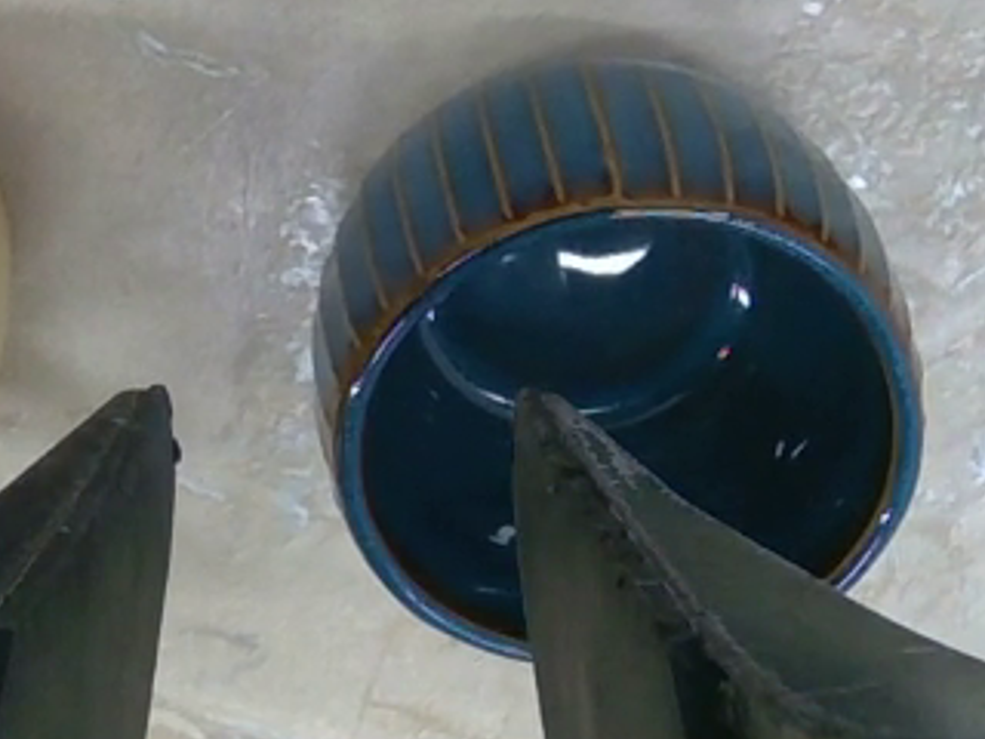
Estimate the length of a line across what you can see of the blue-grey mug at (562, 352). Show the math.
True span: about 7.6 cm
Opposite edges: (320, 404), (895, 282)
Span in the image = sqrt((895 - 320)^2 + (404 - 282)^2) = 588 px
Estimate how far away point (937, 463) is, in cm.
24.9
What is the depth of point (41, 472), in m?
0.115
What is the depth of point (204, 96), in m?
0.225
